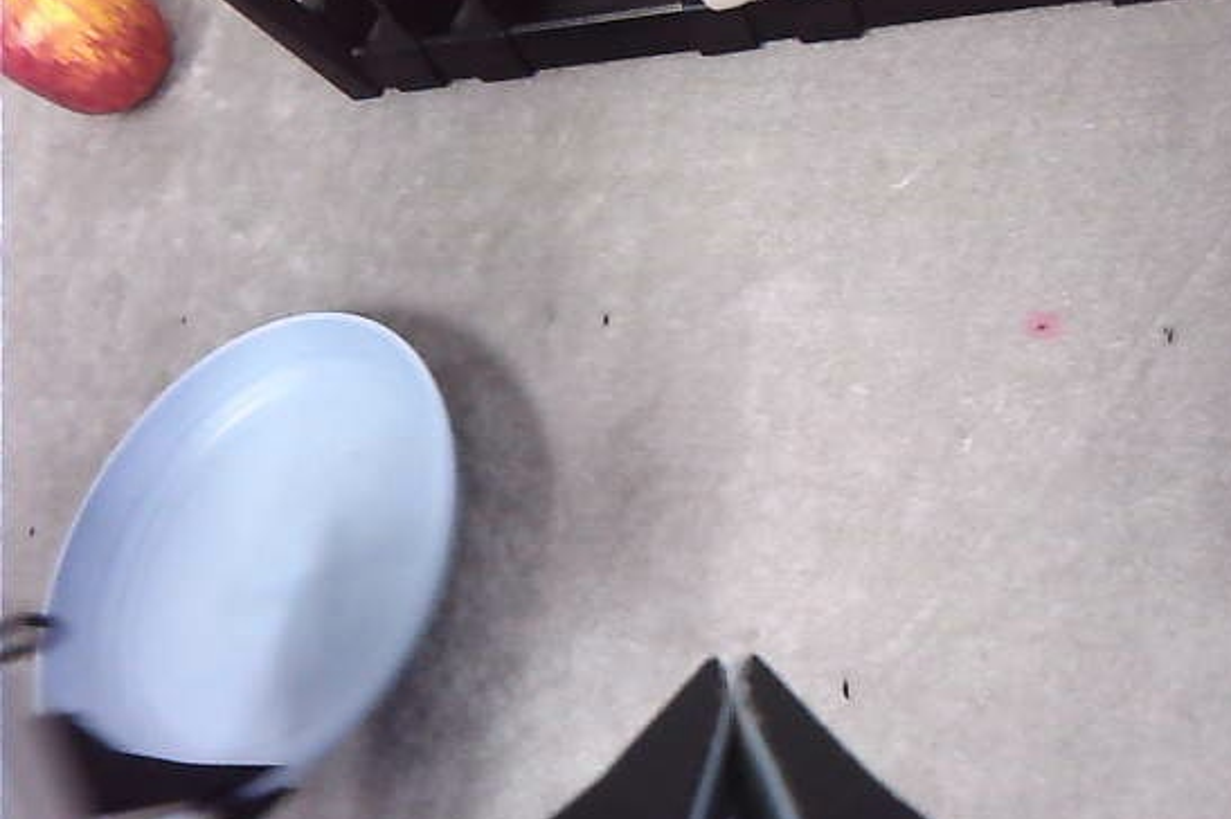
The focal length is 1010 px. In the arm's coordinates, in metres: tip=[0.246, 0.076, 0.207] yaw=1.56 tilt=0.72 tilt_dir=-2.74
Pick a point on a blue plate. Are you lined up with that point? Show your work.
Blue plate: pixel (257, 556)
Where the gripper would land if lowered straight down: (947, 739)
Error right in the picture ≈ -0.282 m
Error up in the picture ≈ 0.074 m
Picture right, in the arm's axes = (cos(yaw), sin(yaw)) = (cos(1.56), sin(1.56)) = (0.011, 1.000)
Picture up, in the arm's axes = (-sin(yaw), cos(yaw)) = (-1.000, 0.011)
Move = error right × picture right + error up × picture up = -0.282 × (0.011, 1.000) + 0.074 × (-1.000, 0.011) = (-0.077, -0.281) m
Target = tip + move = (0.246, 0.076) + (-0.077, -0.281) = (0.169, -0.205) m
Length of the move = √((-0.077)² + (-0.281)²) = 0.291 m
Lined up (within 0.02 m)? 0.291 ≥ 0.02, so no
